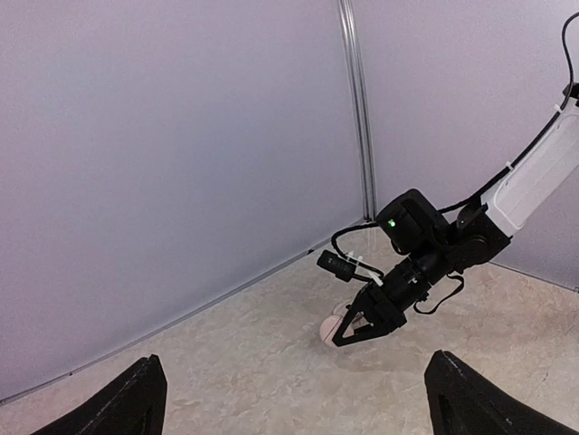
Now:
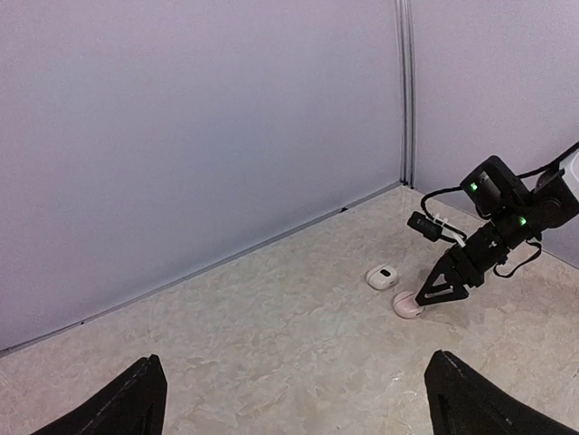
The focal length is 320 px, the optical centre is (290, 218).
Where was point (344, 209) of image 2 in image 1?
[311, 251]
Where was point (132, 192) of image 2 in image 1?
[110, 249]
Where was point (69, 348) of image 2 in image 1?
[60, 398]
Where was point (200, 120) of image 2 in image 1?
[168, 179]
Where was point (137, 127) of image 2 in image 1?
[111, 188]
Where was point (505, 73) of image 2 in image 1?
[452, 105]
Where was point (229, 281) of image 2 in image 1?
[206, 327]
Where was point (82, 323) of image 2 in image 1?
[71, 374]
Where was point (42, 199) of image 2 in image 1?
[27, 258]
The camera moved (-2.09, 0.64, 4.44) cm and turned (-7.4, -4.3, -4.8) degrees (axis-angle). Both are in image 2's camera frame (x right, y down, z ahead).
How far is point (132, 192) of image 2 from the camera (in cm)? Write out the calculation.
Same point in image 1: (110, 249)
Lens distortion: too large to triangulate
Depth by eye ≈ 53.1 cm
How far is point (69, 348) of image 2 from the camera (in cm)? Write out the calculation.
Same point in image 1: (60, 398)
Lens distortion: too large to triangulate
Depth by eye ≈ 46.0 cm
